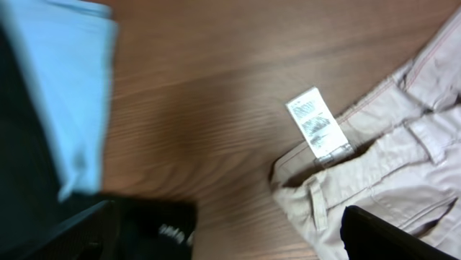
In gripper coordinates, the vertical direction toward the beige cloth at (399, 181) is down.
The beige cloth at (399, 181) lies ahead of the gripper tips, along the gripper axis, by 5.3 inches.
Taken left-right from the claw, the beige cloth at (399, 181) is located 7.3 inches right.
